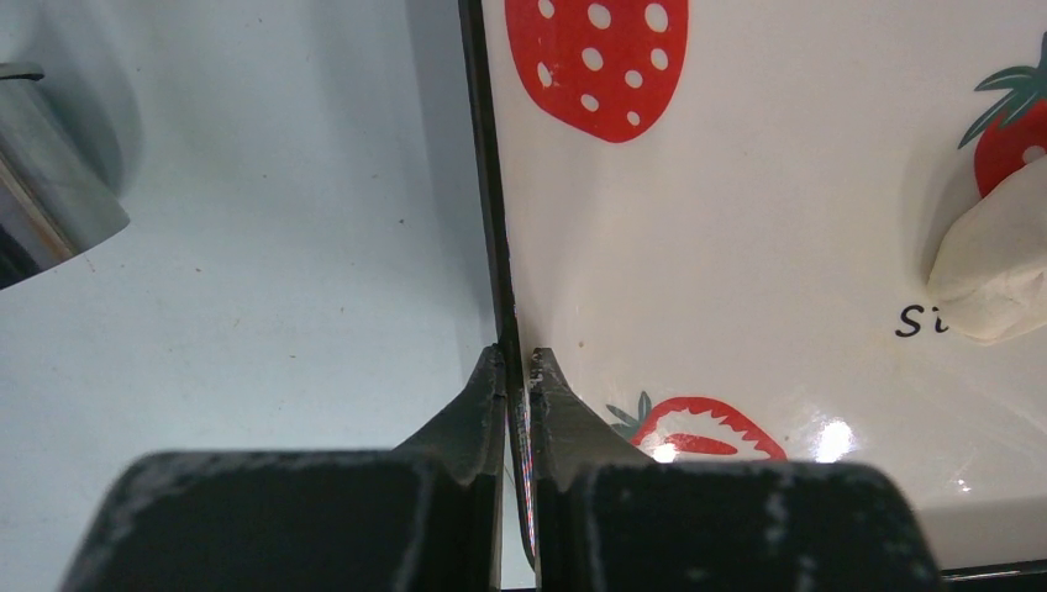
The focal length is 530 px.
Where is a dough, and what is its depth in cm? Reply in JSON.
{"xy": [990, 264], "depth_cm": 13.9}
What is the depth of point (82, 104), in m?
0.13
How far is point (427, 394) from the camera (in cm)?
16.8
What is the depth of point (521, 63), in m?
0.13
